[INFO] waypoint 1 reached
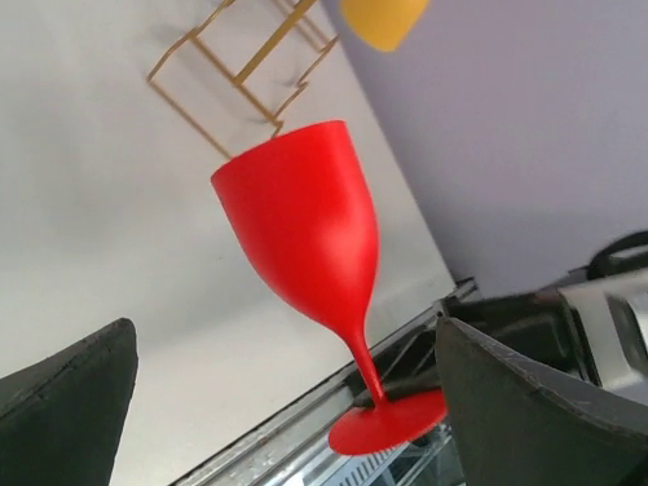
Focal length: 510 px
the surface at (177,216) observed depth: 530 millimeters
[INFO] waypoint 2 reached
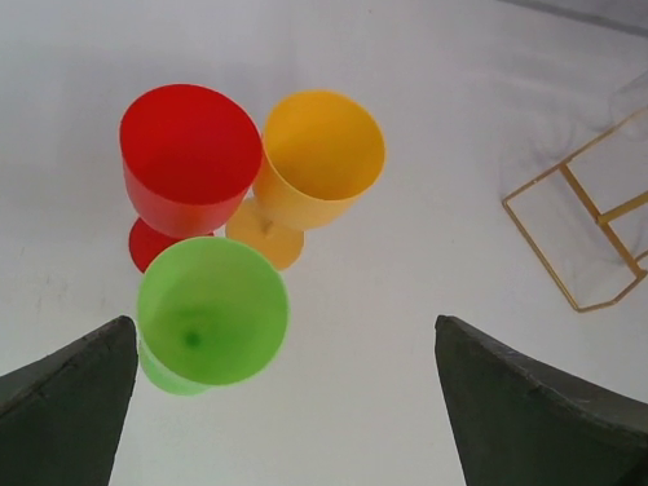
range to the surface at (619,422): 74 millimeters
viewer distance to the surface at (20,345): 369 millimeters
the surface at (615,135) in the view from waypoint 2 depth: 687 millimeters
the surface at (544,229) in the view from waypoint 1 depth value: 831 millimeters
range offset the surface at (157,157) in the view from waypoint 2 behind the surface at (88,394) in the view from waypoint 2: 229 millimeters
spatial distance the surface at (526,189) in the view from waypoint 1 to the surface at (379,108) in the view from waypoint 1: 302 millimeters
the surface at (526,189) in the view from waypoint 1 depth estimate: 835 millimeters
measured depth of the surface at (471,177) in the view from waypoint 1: 883 millimeters
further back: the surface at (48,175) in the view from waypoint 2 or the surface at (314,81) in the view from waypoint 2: The surface at (314,81) in the view from waypoint 2
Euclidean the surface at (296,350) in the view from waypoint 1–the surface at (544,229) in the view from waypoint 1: 485 millimeters
